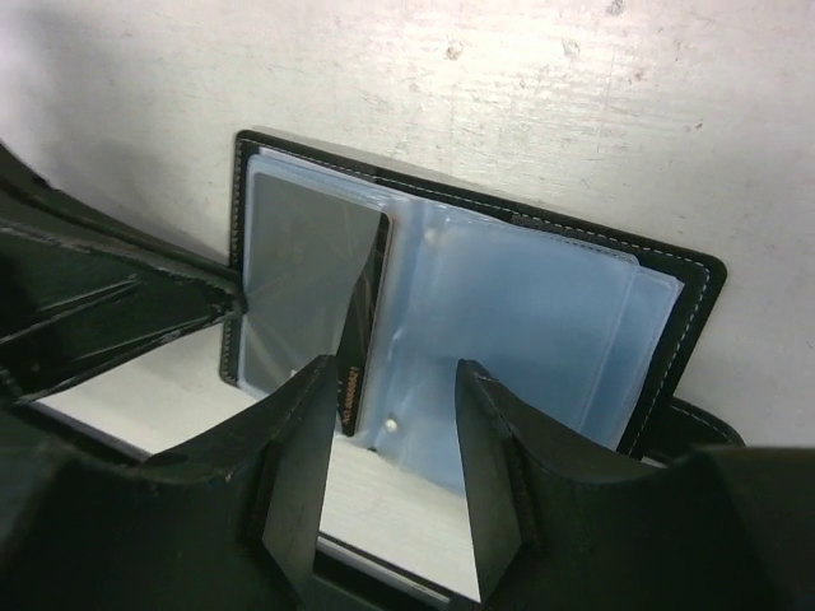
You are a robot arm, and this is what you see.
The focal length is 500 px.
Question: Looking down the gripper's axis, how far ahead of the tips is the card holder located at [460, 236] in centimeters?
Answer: Approx. 3 cm.

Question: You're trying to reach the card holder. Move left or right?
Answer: Confirmed: right.

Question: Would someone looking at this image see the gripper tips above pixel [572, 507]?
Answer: Yes.

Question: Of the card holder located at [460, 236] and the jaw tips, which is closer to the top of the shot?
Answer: The card holder located at [460, 236] is nearer the top of the shot than the jaw tips.

